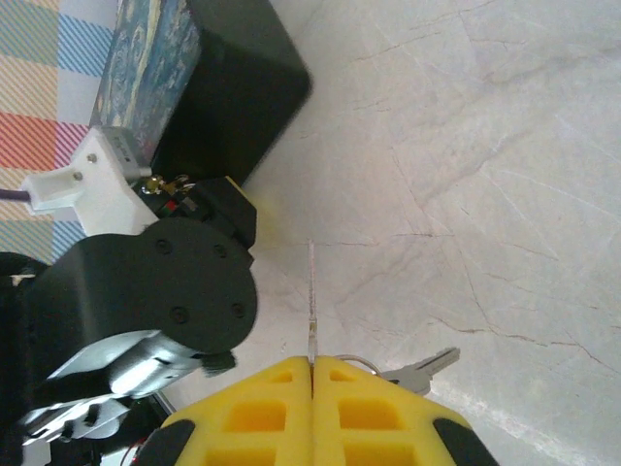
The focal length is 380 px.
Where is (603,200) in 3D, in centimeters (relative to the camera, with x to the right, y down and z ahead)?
(12.1, -1.4, 15.3)

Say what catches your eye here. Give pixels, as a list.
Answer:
- spare key (422,366)

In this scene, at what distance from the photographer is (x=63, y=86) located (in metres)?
0.650

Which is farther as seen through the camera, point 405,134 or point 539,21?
point 405,134

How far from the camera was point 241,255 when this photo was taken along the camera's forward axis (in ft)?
0.540

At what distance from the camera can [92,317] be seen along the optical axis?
11.3 centimetres

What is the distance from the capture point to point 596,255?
6.12 inches

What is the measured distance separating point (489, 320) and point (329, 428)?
154mm

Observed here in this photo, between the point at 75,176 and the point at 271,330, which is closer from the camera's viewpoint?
the point at 75,176

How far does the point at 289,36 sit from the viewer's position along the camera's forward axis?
29.7 cm

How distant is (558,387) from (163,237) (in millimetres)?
178

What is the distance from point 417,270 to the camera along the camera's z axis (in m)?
0.217

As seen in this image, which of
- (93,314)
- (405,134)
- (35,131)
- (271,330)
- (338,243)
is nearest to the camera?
(93,314)

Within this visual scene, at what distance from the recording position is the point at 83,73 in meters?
0.665

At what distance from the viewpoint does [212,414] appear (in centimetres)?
6.6

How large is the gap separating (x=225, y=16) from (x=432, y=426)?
0.259 metres

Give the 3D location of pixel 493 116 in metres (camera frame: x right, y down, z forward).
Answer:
(0.091, -0.058, 0.185)

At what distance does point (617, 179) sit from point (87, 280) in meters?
0.198
